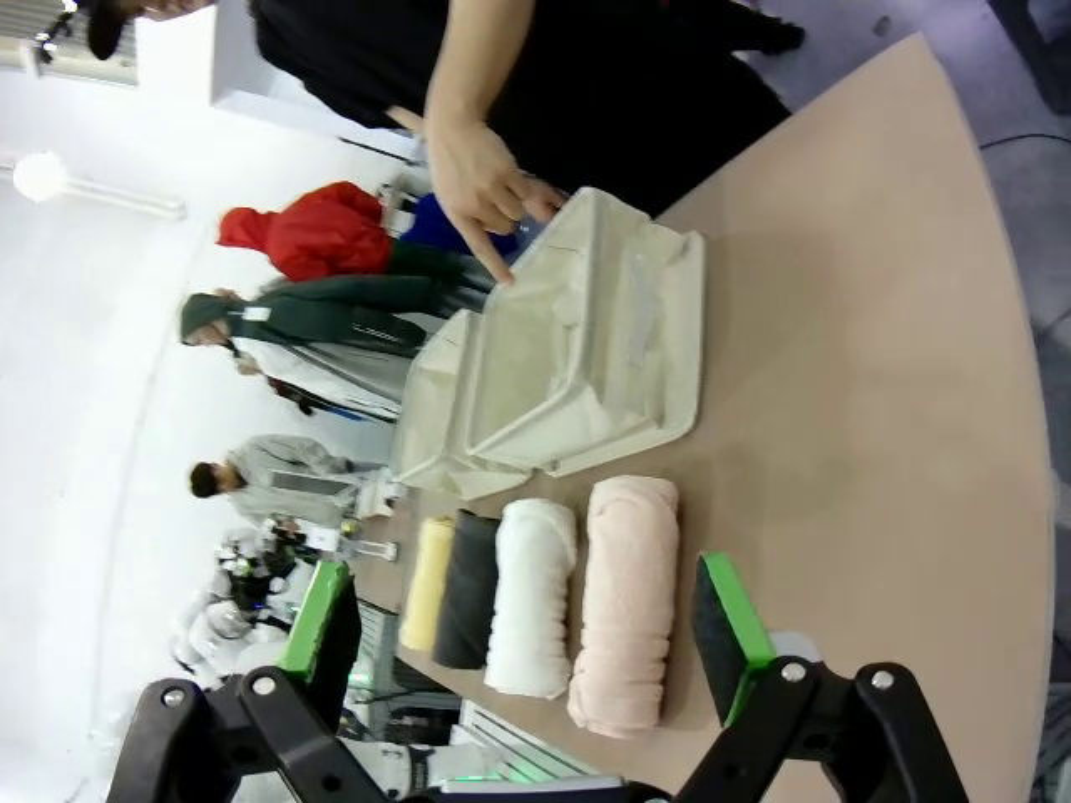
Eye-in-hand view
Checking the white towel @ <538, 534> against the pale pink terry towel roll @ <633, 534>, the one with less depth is the pale pink terry towel roll.
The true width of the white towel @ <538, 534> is 7 centimetres.
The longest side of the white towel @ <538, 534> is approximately 20 centimetres.
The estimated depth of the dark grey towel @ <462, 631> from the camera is 76 centimetres.
